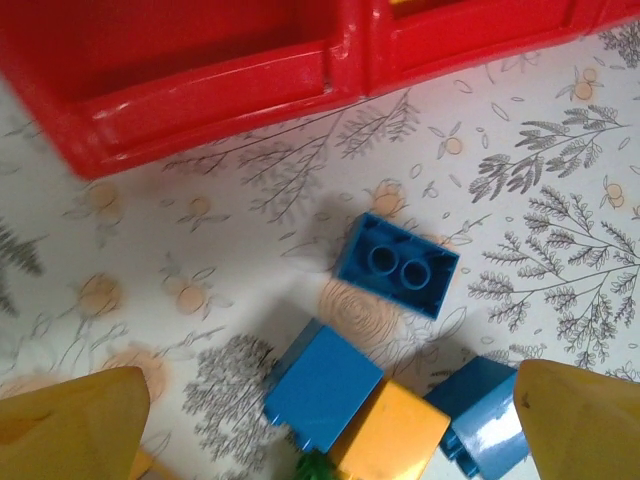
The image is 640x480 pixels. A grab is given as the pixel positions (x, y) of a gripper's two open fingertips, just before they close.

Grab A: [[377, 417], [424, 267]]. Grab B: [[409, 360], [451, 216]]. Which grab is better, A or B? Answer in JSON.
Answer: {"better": "B", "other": "finger_hits_object"}

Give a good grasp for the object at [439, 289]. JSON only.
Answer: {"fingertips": [[365, 320], [407, 216]]}

